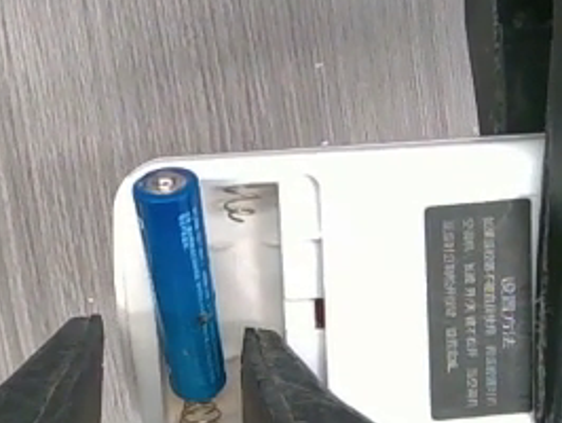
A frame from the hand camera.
proximity winner the surface at (233, 81) vs the surface at (533, 43) = the surface at (533, 43)
the surface at (381, 214) distance from the surface at (58, 233) = 22.3 centimeters
lens-to-surface at (233, 252) distance = 14.0 centimeters
spatial distance the surface at (427, 394) to the surface at (233, 252) = 4.1 centimeters
the surface at (381, 214) vs the surface at (138, 70) farther = the surface at (138, 70)
